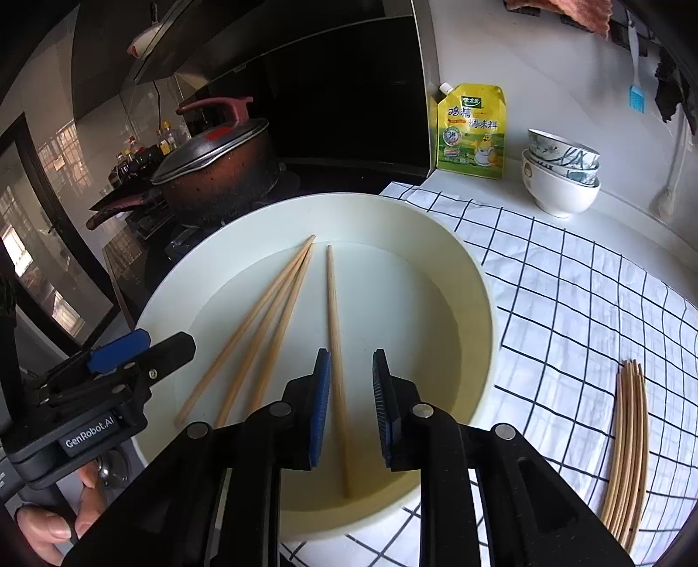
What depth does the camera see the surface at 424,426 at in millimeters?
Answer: 70 mm
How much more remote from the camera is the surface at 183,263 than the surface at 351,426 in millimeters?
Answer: 71 mm
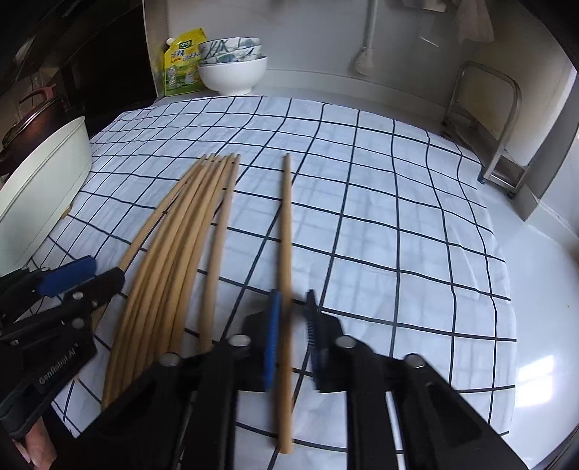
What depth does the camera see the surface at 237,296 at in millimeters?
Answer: 128 mm
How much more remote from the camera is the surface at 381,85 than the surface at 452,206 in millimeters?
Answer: 173 mm
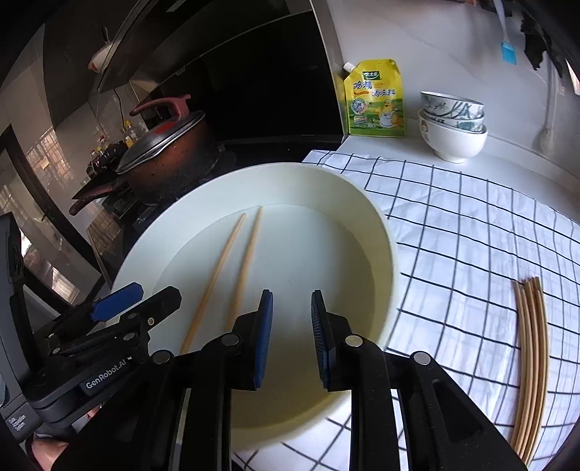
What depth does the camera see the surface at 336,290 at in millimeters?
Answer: 193 mm
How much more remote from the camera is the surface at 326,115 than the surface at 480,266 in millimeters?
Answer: 221 mm
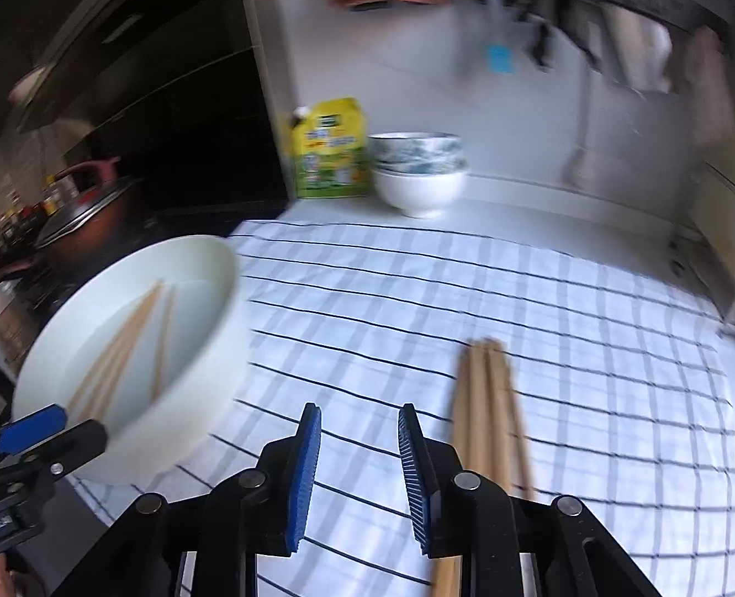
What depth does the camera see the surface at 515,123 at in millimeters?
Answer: 430 mm
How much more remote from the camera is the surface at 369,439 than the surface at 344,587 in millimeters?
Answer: 83 mm
